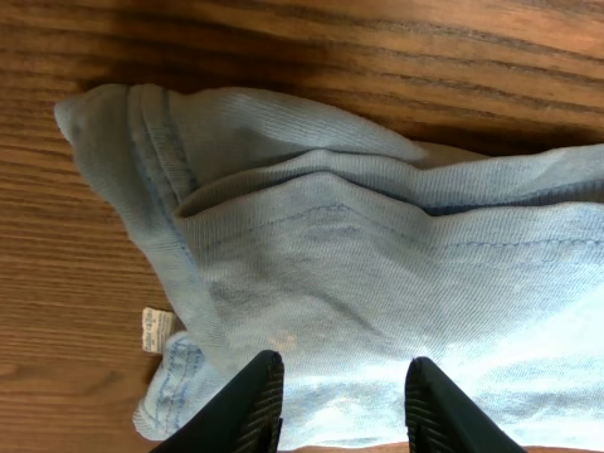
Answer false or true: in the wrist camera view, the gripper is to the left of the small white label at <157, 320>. False.
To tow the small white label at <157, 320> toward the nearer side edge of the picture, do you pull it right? No.
